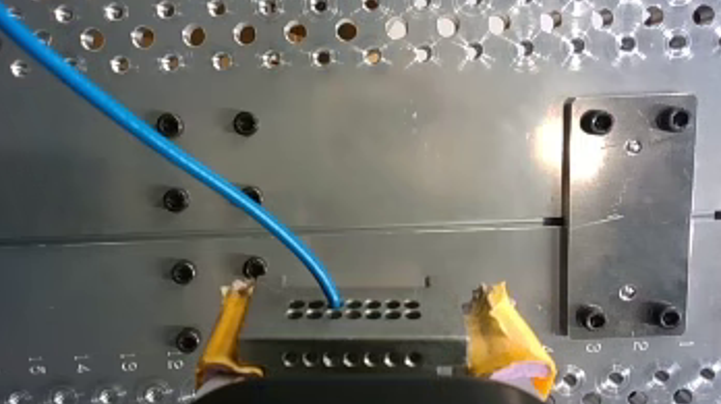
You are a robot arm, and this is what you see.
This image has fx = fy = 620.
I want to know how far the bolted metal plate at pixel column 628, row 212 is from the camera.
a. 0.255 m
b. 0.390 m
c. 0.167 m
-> a
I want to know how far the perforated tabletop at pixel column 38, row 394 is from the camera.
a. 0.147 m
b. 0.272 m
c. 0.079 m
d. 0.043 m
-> b
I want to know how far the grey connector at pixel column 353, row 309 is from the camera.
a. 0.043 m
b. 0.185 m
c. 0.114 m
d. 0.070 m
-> c
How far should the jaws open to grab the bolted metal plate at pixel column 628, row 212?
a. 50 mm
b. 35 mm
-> a
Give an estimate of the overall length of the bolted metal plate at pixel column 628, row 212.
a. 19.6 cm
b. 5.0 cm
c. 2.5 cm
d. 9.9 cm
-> d
